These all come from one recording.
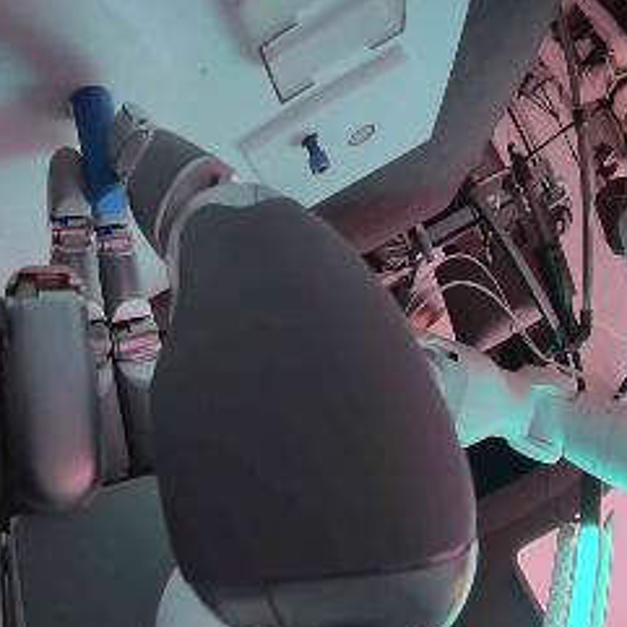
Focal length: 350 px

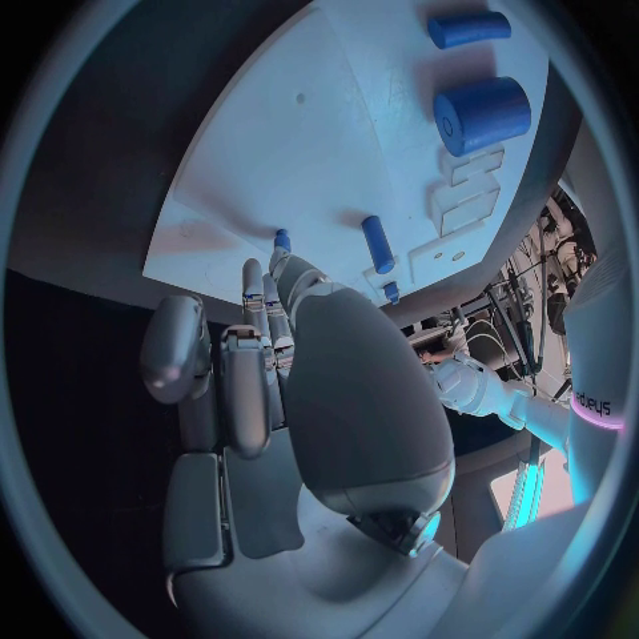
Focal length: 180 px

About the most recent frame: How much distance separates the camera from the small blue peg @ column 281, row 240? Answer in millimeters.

129 millimeters

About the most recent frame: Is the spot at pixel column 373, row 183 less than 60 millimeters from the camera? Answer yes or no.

No

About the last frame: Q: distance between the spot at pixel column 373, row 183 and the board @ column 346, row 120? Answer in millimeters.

48 millimeters

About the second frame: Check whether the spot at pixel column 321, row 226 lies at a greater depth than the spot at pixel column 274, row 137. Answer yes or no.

Yes

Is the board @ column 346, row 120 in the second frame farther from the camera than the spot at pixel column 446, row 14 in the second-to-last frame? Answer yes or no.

No

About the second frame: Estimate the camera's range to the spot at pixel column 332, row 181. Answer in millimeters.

112 millimeters

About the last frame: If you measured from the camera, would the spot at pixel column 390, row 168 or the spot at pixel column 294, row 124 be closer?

The spot at pixel column 294, row 124

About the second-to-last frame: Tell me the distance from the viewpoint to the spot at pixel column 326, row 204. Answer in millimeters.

370 millimeters

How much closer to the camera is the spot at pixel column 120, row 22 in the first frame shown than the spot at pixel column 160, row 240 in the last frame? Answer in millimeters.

25 millimeters

